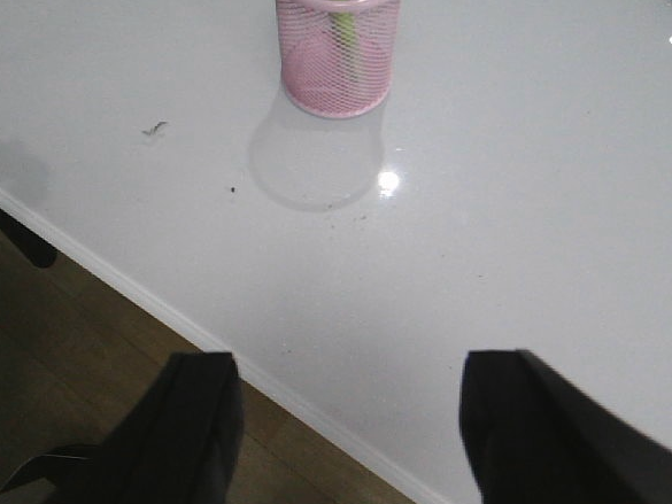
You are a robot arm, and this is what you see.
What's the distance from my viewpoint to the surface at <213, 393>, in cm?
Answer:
9.5 cm
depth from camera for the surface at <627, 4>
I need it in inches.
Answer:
17.7 in
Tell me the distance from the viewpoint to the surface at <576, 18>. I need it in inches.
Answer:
17.4 in
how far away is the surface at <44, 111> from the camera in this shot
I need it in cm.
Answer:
39.5 cm
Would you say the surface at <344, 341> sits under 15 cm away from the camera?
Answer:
No
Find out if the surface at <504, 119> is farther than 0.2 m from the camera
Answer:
Yes
